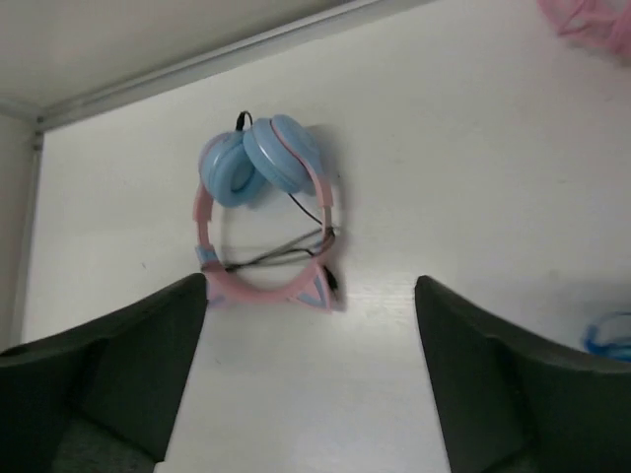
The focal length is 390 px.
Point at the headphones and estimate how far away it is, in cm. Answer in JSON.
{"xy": [277, 153], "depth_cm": 38.9}
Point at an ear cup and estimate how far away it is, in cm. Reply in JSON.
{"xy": [233, 181], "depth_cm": 43.3}
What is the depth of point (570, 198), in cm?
32.8
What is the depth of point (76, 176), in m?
0.662
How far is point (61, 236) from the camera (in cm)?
65.9
